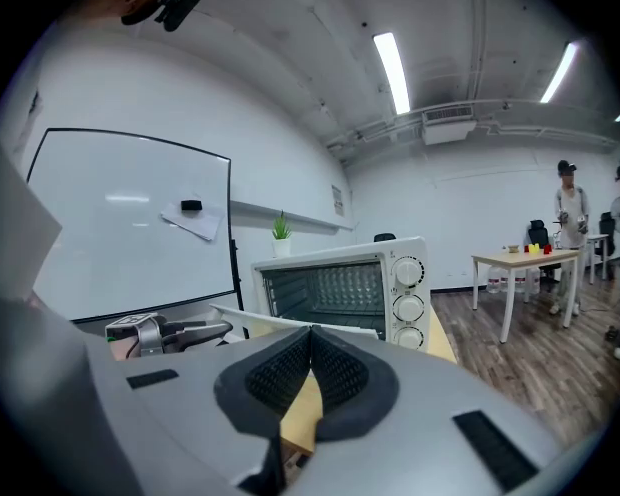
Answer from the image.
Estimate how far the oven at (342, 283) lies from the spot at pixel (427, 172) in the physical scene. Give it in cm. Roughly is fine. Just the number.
318
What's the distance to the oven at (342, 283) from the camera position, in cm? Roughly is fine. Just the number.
52
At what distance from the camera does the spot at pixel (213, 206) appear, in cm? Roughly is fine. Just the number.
80
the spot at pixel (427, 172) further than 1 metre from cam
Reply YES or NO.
YES
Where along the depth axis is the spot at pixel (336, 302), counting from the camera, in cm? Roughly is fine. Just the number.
54
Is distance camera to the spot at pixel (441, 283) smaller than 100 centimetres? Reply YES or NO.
NO
